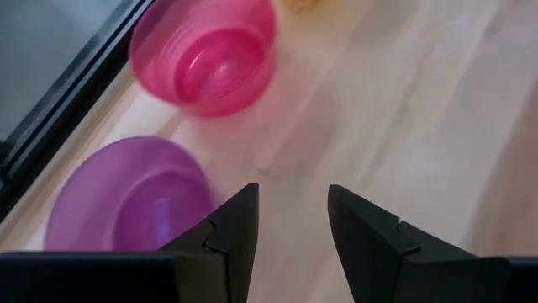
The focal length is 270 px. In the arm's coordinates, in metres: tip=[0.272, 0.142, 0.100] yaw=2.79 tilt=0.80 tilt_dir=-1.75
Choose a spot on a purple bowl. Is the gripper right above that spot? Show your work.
Purple bowl: at (126, 198)
Where the gripper would land: (309, 237)
Offset right in the image ≈ -0.152 m
Offset up in the image ≈ 0.036 m
Image right, in the arm's axes = (cos(yaw), sin(yaw)) = (cos(2.79), sin(2.79)) = (-0.939, 0.344)
Image up, in the arm's axes = (-sin(yaw), cos(yaw)) = (-0.344, -0.939)
Move = offset right · image right + offset up · image up = -0.152 · (-0.939, 0.344) + 0.036 · (-0.344, -0.939) = (0.130, -0.086) m
Target = tip + move = (0.272, 0.142) + (0.130, -0.086) = (0.402, 0.056) m
Length of the move = √(0.130² + (-0.086)²) = 0.156 m
Lined up (within 0.02 m)? 0.156 ≥ 0.02, so no
